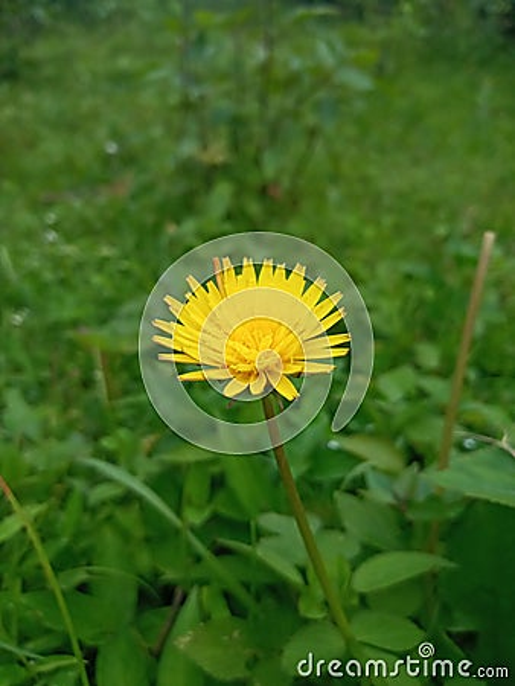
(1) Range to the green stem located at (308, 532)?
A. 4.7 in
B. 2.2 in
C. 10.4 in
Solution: C.
